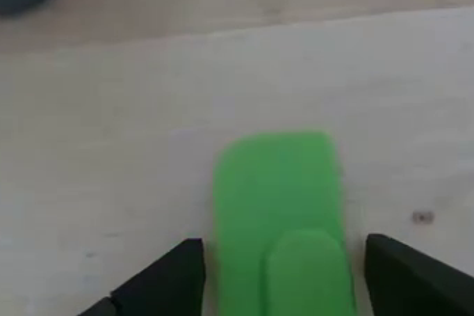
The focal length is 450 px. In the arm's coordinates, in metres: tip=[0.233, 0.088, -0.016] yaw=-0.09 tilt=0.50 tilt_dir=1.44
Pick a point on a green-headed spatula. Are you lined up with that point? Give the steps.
Green-headed spatula: pixel (280, 265)
Spot straight below the gripper: (280, 252)
Gap right in the picture ≈ -0.001 m
Gap up in the picture ≈ -0.002 m
Picture right, in the arm's axes = (cos(yaw), sin(yaw)) = (cos(-0.09), sin(-0.09)) = (0.996, -0.090)
Picture up, in the arm's axes = (-sin(yaw), cos(yaw)) = (0.090, 0.996)
Move = gap right * picture right + gap up * picture up = -0.001 * (0.996, -0.090) + (-0.002) * (0.090, 0.996) = (-0.001, -0.002) m
Goal = tip + move = (0.233, 0.088) + (-0.001, -0.002) = (0.232, 0.086) m
Length of the move = sqrt((-0.001)^2 + (-0.002)^2) = 0.002 m
Lined up (within 0.02 m)? 0.002 < 0.02, so yes
